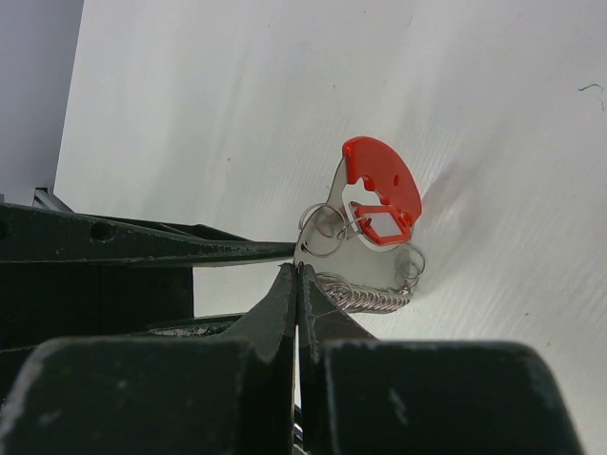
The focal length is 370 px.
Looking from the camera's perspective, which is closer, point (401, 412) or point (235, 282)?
point (401, 412)

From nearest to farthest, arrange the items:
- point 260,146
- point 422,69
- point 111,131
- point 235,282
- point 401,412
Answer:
point 401,412 < point 422,69 < point 260,146 < point 235,282 < point 111,131

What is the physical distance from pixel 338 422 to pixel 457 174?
24.6cm

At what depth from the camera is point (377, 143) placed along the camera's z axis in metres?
0.180

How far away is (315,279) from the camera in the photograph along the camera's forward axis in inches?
4.88

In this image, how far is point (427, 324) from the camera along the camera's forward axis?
26.4 centimetres

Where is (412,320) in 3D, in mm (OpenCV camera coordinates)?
(79, 67, 270)

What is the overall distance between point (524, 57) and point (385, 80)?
8.9 centimetres

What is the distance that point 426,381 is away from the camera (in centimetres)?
3.1

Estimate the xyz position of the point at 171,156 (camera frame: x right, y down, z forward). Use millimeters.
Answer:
(-148, -79, 416)

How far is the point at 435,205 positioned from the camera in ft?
0.847

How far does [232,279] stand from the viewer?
1.211 ft

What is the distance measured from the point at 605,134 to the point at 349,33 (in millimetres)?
186

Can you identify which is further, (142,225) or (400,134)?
(400,134)

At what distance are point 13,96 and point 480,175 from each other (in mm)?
631

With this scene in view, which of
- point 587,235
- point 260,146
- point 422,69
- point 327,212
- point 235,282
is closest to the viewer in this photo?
point 327,212

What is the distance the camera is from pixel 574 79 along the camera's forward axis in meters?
0.212

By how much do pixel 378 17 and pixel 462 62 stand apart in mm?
75

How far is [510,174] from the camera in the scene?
0.232 metres

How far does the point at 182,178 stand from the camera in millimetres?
406

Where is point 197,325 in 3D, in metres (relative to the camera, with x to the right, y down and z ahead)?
(-0.040, 0.037, 0.141)

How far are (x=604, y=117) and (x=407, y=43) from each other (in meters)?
0.131

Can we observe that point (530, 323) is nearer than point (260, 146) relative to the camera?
Yes
